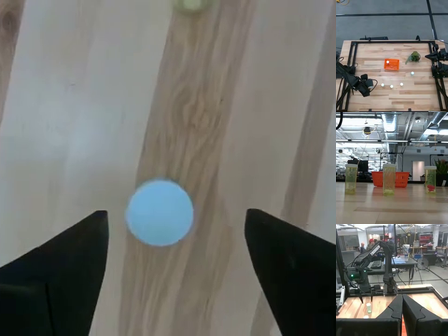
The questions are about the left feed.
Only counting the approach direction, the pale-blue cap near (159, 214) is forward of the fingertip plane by 13 mm.
